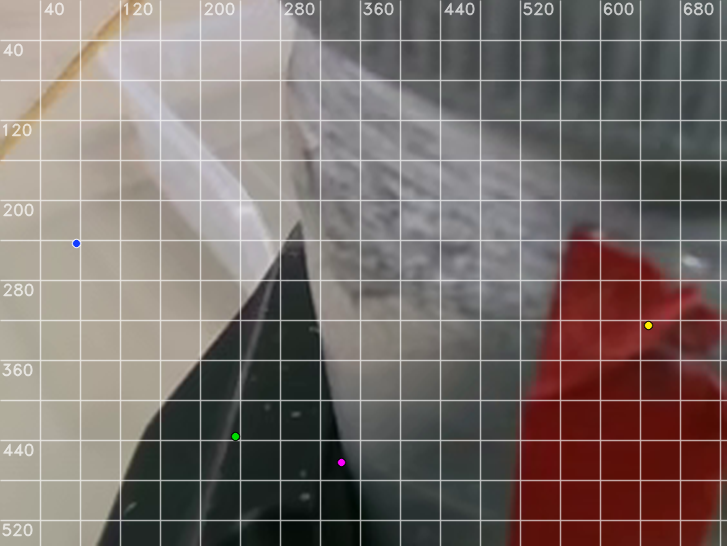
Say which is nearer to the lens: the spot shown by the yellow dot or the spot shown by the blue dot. the spot shown by the yellow dot
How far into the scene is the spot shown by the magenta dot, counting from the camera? 65 mm
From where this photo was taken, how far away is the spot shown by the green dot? 66 mm
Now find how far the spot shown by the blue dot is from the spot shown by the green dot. 259 mm
